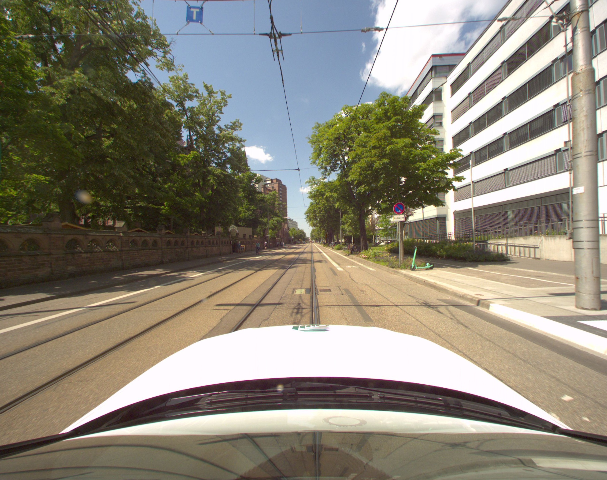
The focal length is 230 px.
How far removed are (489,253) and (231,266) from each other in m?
16.2

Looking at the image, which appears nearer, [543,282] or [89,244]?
[543,282]

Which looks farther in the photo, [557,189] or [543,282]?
[557,189]

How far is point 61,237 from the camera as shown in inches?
390

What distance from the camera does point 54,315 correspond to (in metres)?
5.33

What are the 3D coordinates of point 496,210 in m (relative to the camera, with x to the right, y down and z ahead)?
(17.16, -2.50, 20.68)

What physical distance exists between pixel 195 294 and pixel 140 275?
22.6 ft

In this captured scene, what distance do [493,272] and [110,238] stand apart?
18828 millimetres

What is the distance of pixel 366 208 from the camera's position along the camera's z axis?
23.1 m

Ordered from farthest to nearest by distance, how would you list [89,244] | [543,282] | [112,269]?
[112,269]
[89,244]
[543,282]

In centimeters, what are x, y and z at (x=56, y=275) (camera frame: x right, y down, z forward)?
(-1066, 153, 964)

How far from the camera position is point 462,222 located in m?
25.5

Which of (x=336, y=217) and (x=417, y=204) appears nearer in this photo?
(x=417, y=204)

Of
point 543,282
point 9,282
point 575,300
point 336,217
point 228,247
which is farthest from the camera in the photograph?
point 336,217

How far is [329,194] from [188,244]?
13.8 metres

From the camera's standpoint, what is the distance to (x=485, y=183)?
2212 centimetres

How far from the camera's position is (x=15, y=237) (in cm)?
848

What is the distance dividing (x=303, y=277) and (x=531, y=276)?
8329mm

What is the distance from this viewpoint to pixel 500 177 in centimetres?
2033

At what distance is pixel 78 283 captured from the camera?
944cm

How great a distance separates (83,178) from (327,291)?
17.0 m

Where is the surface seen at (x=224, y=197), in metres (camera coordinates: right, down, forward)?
(-10.41, -5.02, 28.37)

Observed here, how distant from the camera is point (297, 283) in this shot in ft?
27.2
